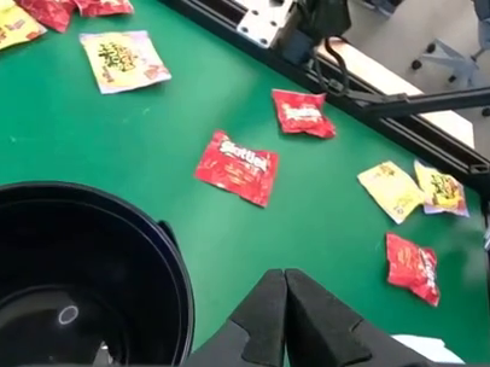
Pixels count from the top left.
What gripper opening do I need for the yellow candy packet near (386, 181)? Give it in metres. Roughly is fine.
0.07m
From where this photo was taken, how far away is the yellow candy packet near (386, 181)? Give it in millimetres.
510mm
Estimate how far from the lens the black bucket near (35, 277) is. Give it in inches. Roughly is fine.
11in
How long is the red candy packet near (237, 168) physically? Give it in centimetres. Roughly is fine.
8cm
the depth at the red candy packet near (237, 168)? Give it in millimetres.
421mm
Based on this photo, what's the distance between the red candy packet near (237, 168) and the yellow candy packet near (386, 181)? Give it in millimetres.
212mm
